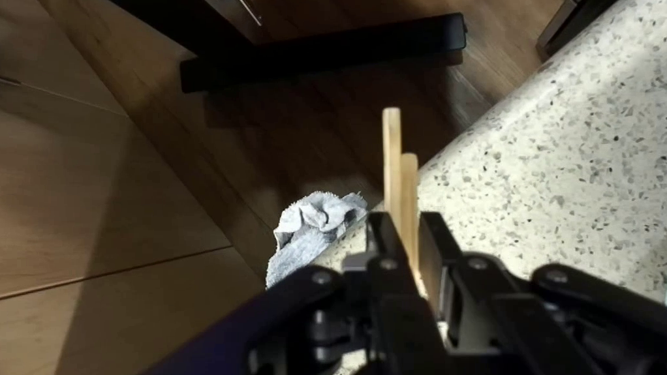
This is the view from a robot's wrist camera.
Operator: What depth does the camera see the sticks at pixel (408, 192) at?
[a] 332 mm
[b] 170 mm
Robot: [b]
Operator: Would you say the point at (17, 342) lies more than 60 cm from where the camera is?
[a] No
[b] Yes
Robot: [a]
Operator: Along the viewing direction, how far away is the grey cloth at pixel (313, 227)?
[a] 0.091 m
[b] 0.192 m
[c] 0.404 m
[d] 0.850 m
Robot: [c]
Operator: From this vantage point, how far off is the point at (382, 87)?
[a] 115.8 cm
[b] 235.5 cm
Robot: [a]
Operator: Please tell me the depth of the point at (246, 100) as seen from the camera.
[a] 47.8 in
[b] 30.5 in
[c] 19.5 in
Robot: [a]
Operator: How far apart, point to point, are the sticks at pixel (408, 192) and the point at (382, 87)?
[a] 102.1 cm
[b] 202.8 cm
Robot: [a]
